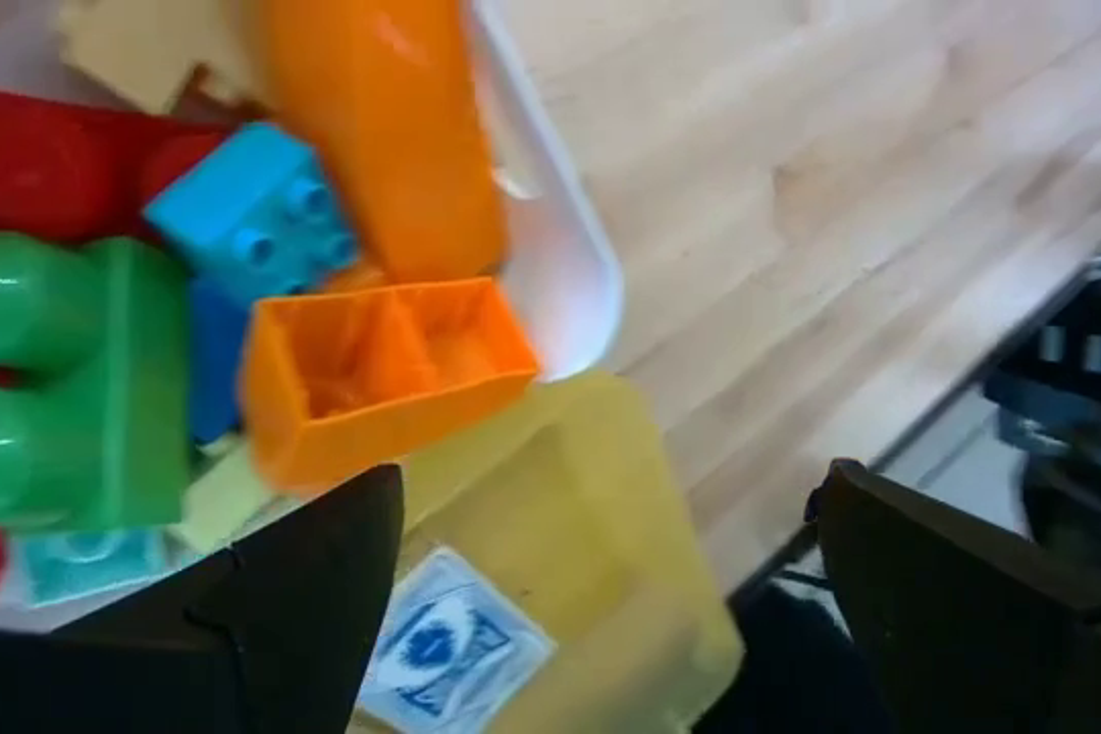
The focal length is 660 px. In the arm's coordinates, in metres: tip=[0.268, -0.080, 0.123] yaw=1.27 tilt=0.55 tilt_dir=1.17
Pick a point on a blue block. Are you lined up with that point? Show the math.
Blue block: pixel (247, 213)
Where the gripper would land: (459, 371)
Error right in the image ≈ -0.038 m
Error up in the image ≈ 0.038 m
Image right, in the arm's axes = (cos(yaw), sin(yaw)) = (cos(1.27), sin(1.27)) = (0.296, 0.955)
Image up, in the arm's axes = (-sin(yaw), cos(yaw)) = (-0.955, 0.296)
Move = error right · image right + error up · image up = -0.038 · (0.296, 0.955) + 0.038 · (-0.955, 0.296) = (-0.048, -0.025) m
New position = tip + move = (0.268, -0.080) + (-0.048, -0.025) = (0.220, -0.105) m
Length of the move = √((-0.048)² + (-0.025)²) = 0.054 m
Lined up (within 0.02 m)? 0.054 ≥ 0.02, so no
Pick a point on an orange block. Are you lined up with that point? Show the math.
Orange block: pixel (384, 365)
Where the gripper would land: (459, 371)
Error right in the image ≈ -0.013 m
Error up in the image ≈ -0.003 m
Image right, in the arm's axes = (cos(yaw), sin(yaw)) = (cos(1.27), sin(1.27)) = (0.296, 0.955)
Image up, in the arm's axes = (-sin(yaw), cos(yaw)) = (-0.955, 0.296)
Move = error right · image right + error up · image up = -0.013 · (0.296, 0.955) + (-0.003) · (-0.955, 0.296) = (-0.001, -0.013) m
New position = tip + move = (0.268, -0.080) + (-0.001, -0.013) = (0.267, -0.093) m
Length of the move = √((-0.001)² + (-0.013)²) = 0.013 m
Lined up (within 0.02 m)? 0.013 < 0.02, so yes
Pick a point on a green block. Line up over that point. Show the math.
Green block: pixel (54, 455)
Where the gripper would land: (459, 371)
Error right in the image ≈ -0.082 m
Error up in the image ≈ -0.005 m
Image right, in the arm's axes = (cos(yaw), sin(yaw)) = (cos(1.27), sin(1.27)) = (0.296, 0.955)
Image up, in the arm's axes = (-sin(yaw), cos(yaw)) = (-0.955, 0.296)
Move = error right · image right + error up · image up = -0.082 · (0.296, 0.955) + (-0.005) · (-0.955, 0.296) = (-0.019, -0.080) m
New position = tip + move = (0.268, -0.080) + (-0.019, -0.080) = (0.249, -0.160) m
Length of the move = √((-0.019)² + (-0.080)²) = 0.082 m
Lined up to begin with (within 0.02 m)? 0.082 ≥ 0.02, so no
